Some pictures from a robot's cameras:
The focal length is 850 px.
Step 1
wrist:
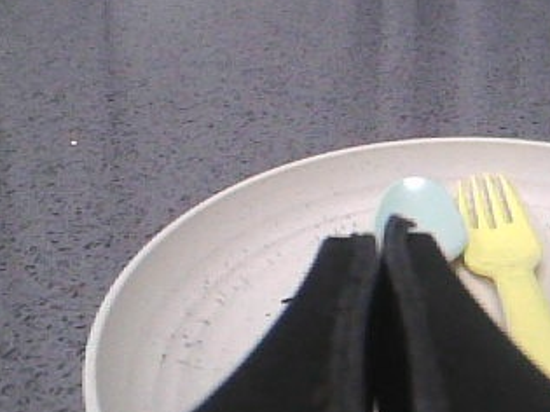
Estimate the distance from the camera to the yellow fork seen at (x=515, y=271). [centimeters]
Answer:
27.1
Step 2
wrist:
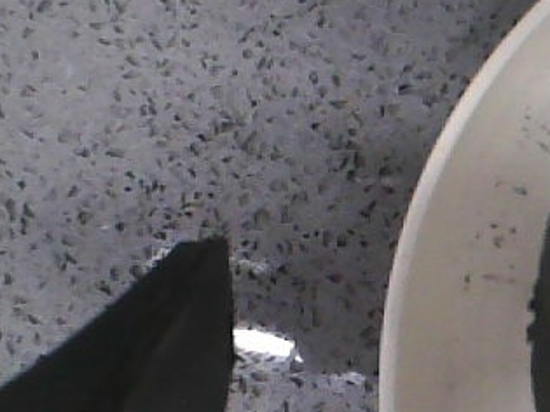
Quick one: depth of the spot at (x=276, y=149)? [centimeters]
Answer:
18.7
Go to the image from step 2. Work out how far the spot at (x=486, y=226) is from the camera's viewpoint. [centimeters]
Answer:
16.9
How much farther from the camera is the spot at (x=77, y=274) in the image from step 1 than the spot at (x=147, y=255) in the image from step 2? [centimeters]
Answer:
12.0
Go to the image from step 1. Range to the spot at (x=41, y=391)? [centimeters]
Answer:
26.0
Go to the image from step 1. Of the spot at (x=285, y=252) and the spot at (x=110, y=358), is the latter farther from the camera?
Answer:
no
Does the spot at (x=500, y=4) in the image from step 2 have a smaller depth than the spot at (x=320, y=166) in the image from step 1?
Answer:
yes
